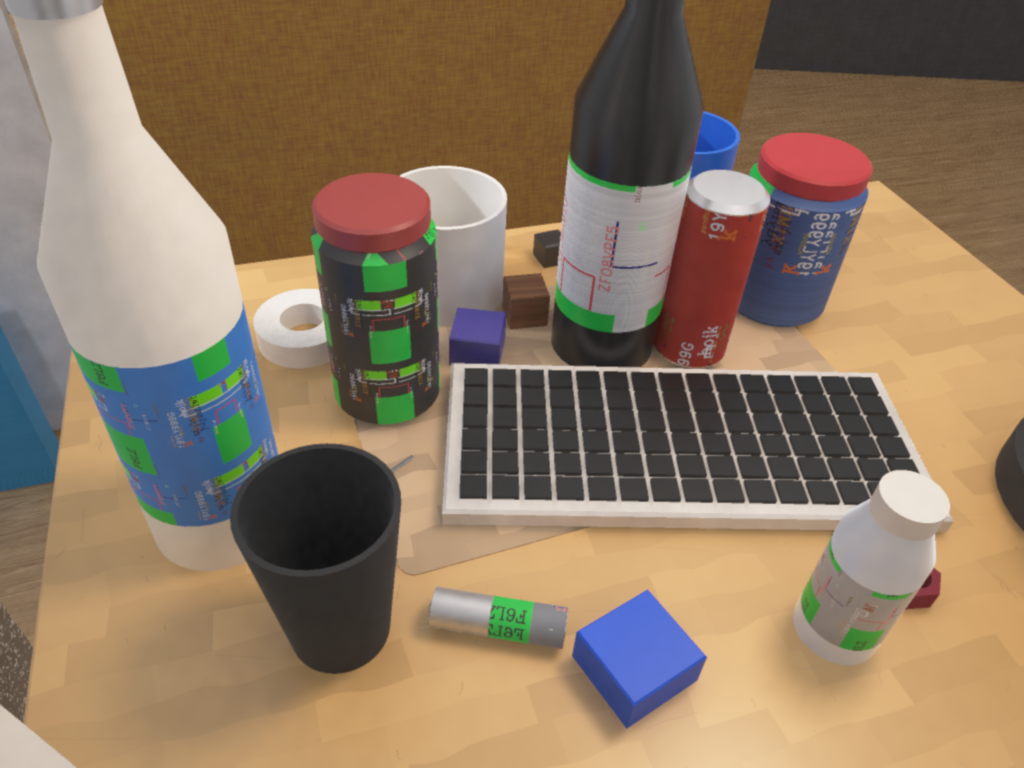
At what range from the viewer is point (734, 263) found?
1.692ft

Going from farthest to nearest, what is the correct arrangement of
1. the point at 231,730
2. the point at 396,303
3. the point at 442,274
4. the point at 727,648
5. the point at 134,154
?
the point at 442,274 > the point at 396,303 > the point at 727,648 > the point at 231,730 > the point at 134,154

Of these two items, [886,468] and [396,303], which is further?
[886,468]

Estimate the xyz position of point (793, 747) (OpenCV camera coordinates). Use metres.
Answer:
(0.135, 0.174, 0.385)

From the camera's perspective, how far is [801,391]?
0.544 m

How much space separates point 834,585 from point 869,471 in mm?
129

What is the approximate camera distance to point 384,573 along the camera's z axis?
35.8cm

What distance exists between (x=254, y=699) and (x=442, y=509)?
138 mm

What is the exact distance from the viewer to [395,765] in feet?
1.216

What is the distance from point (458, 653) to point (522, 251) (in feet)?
1.222

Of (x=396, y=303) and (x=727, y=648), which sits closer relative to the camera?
(x=727, y=648)

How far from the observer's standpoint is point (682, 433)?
1.673 ft

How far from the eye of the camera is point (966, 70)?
3.400 metres

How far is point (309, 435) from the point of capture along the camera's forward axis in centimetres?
51.9

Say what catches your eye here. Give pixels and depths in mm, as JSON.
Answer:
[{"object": "jar", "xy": [378, 295], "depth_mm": 450}]

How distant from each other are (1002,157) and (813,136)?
2.853m

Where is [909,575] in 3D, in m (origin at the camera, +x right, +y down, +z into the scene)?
(0.180, 0.087, 0.364)

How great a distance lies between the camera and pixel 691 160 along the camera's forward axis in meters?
0.481
